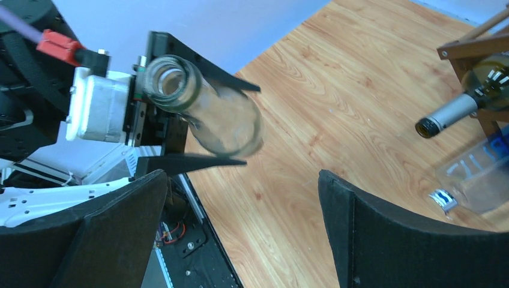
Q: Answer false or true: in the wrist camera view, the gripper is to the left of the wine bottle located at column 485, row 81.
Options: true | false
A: true
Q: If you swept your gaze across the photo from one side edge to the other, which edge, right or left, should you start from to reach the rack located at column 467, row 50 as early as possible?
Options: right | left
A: right
